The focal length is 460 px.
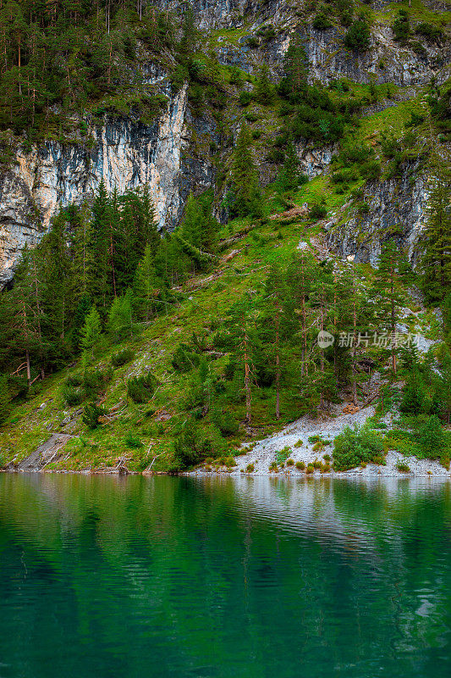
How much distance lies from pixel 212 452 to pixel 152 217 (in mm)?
49477

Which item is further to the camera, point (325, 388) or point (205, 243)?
point (205, 243)

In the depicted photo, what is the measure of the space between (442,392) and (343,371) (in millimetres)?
10384

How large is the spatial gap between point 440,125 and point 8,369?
69.1 m

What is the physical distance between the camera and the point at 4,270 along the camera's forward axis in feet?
229

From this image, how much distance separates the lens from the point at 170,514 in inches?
808

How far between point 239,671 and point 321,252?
62.9 meters

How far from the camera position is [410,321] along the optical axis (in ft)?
162

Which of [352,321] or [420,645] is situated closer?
[420,645]

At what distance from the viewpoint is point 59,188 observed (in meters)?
75.4

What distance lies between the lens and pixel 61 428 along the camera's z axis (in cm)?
4891

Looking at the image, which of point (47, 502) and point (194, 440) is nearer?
point (47, 502)

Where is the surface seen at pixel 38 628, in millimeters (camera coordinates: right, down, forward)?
(-3661, 5657, 8992)

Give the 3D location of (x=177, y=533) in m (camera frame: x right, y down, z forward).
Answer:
(-1.79, 7.23, 17.09)

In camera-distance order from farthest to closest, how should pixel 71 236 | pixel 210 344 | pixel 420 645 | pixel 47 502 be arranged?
pixel 71 236, pixel 210 344, pixel 47 502, pixel 420 645

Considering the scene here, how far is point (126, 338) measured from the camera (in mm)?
61250

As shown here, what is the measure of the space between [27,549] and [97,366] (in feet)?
143

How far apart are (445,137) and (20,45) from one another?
70931mm

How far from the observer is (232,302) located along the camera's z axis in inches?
2399

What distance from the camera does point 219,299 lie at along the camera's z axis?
6247 centimetres

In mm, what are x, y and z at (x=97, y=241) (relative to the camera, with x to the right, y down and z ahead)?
(-19749, -15106, 71000)

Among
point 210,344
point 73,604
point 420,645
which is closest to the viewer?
point 420,645

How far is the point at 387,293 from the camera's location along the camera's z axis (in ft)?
147
